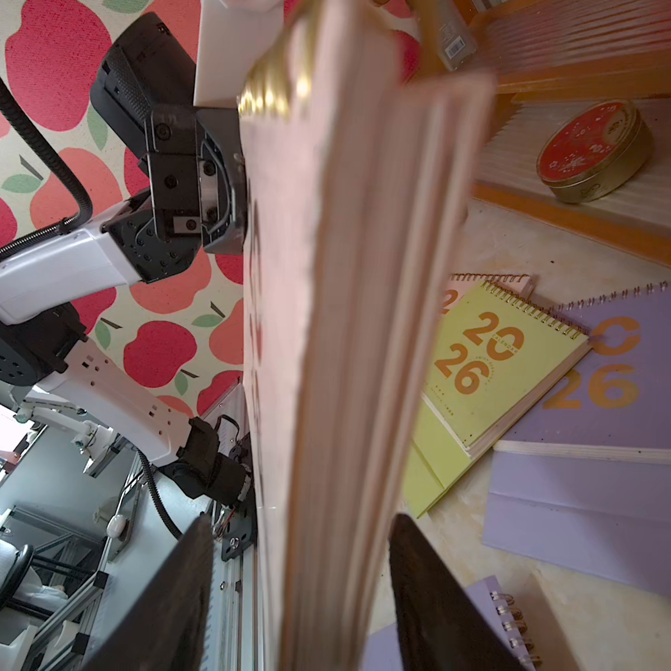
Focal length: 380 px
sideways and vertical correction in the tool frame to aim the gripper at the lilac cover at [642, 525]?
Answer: right: 22.2 centimetres and down: 12.9 centimetres
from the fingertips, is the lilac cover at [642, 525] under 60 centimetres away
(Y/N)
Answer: Y
